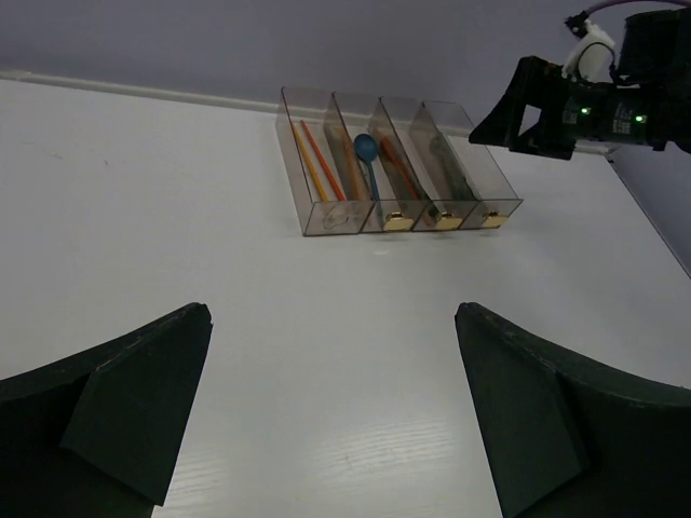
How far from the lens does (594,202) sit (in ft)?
2.481

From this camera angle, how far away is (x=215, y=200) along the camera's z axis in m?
0.517

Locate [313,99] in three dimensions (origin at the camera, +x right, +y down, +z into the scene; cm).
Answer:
(-5.1, -24.0, 61.0)

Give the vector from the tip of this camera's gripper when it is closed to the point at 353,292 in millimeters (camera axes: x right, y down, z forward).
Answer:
(12, 16, 349)

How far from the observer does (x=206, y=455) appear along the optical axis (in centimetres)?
36.1

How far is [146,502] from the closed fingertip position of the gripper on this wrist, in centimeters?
7.7

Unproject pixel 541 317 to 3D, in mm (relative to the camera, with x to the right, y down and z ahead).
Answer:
(259, 70, 564)

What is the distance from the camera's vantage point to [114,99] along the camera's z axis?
56.5 centimetres

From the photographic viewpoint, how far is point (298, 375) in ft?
1.392

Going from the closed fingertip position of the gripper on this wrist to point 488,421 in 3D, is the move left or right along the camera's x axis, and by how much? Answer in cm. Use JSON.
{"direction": "right", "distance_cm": 4.6}

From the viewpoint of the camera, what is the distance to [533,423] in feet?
0.298

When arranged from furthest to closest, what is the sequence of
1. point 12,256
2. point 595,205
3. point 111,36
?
1. point 595,205
2. point 111,36
3. point 12,256

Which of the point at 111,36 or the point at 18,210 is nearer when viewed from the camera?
the point at 18,210

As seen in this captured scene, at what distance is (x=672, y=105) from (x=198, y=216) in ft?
1.603

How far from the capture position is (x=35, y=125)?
19.79 inches

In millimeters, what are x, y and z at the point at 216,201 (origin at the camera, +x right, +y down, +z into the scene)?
(-162, -79, 517)

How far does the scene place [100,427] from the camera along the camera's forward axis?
0.086m

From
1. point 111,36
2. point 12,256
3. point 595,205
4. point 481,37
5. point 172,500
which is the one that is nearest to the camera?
point 172,500

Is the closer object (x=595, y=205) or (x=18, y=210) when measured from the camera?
(x=18, y=210)

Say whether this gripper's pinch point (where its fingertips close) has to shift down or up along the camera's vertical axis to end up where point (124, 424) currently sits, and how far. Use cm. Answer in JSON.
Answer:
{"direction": "down", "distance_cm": 2.0}

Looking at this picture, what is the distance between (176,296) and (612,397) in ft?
1.407

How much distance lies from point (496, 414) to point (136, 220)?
0.460 m

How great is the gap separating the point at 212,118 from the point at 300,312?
325 mm

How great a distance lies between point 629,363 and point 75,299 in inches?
25.67

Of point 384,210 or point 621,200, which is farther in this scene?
point 621,200

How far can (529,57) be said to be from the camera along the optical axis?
1.466ft

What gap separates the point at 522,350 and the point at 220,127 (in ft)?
1.903
